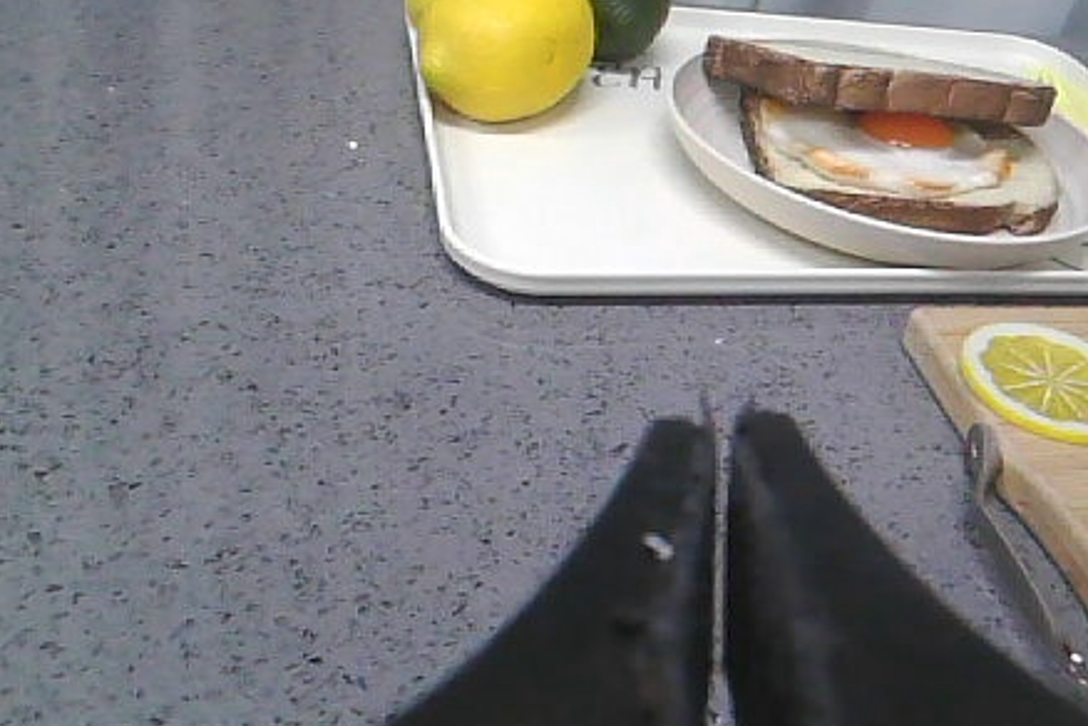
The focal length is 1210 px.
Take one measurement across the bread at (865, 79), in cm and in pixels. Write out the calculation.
Actual size ≈ 15.5 cm
Endpoints: (703, 65), (1054, 97)
Apparent size = √((1054 − 703)² + (97 − 65)²) = 352 px
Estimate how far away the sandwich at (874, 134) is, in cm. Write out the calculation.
Actual size ≈ 14.0 cm
Endpoints: (741, 110), (1051, 167)
Apparent size = √((1051 − 741)² + (167 − 110)²) = 315 px
Distance from the camera = focal length × actual size ÷ apparent size = 1210 × 14.0 ÷ 315 = 53.8 cm
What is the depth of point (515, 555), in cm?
31.4
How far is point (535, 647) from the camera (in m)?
0.08
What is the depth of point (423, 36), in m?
0.51
